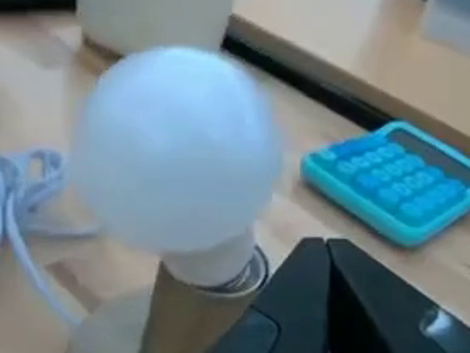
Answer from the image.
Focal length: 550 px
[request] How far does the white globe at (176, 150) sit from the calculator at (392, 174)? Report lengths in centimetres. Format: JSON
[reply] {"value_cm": 30.3}
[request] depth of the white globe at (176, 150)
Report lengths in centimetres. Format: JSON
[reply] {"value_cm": 14.4}
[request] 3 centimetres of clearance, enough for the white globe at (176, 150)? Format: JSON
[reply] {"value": false}
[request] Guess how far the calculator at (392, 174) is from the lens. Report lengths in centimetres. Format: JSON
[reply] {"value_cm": 42.4}
